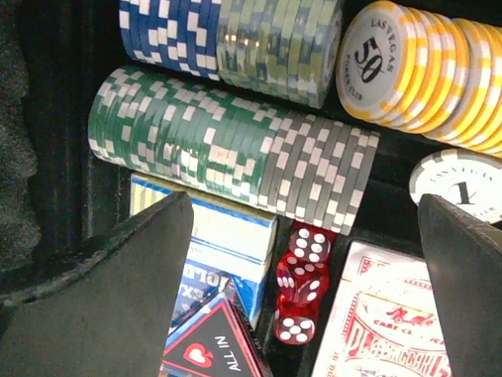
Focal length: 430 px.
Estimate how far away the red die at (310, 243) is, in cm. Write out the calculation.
True size ≈ 1.7 cm
Endpoints: (290, 239), (329, 248)
Apparent size = √((329 - 290)² + (248 - 239)²) = 40 px
Depth = focal length · true size / apparent size = 430 · 1.7 / 40 = 18.3 cm
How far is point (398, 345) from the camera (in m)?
0.180
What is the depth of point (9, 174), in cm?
16.6
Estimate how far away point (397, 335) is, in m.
0.178
